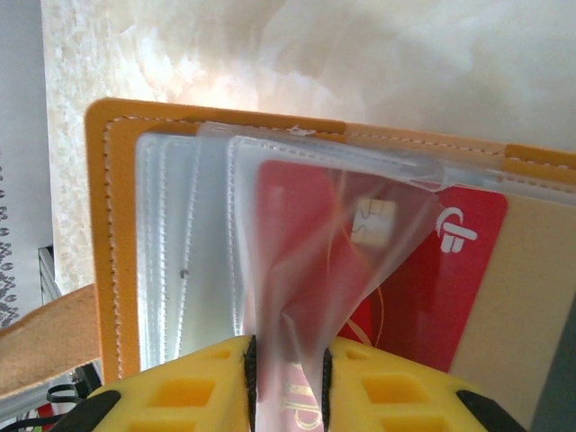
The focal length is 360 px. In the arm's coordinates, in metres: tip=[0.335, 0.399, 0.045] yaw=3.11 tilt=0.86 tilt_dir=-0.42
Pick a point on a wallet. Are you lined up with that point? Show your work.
Wallet: pixel (508, 202)
Spot straight below the gripper: (290, 353)
Error right in the picture ≈ 0.042 m
Error up in the picture ≈ 0.042 m
Picture right, in the arm's axes = (cos(yaw), sin(yaw)) = (cos(3.11), sin(3.11)) = (-1.000, 0.032)
Picture up, in the arm's axes = (-sin(yaw), cos(yaw)) = (-0.032, -1.000)
Move = error right · picture right + error up · picture up = 0.042 · (-1.000, 0.032) + 0.042 · (-0.032, -1.000) = (-0.043, -0.041) m
Goal = tip + move = (0.335, 0.399) + (-0.043, -0.041) = (0.292, 0.358) m
Distance to move = √((-0.043)² + (-0.041)²) = 0.059 m
Lined up (within 0.02 m)? 0.059 ≥ 0.02, so no
